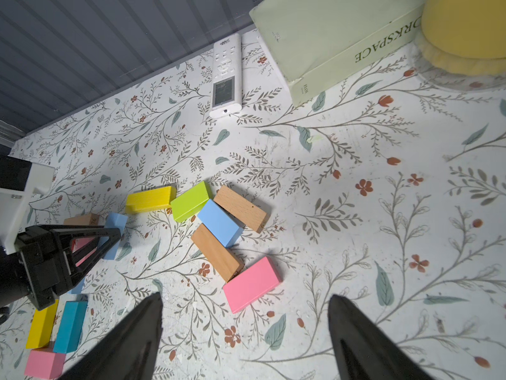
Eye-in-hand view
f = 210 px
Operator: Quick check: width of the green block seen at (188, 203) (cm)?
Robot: 3.5
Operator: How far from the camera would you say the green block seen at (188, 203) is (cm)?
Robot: 30.0
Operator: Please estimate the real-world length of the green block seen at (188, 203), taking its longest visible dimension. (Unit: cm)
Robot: 6.3
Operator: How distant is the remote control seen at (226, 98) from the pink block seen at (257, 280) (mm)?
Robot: 252
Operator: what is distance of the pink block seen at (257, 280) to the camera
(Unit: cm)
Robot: 22.8
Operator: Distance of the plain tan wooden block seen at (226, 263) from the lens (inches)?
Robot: 9.8
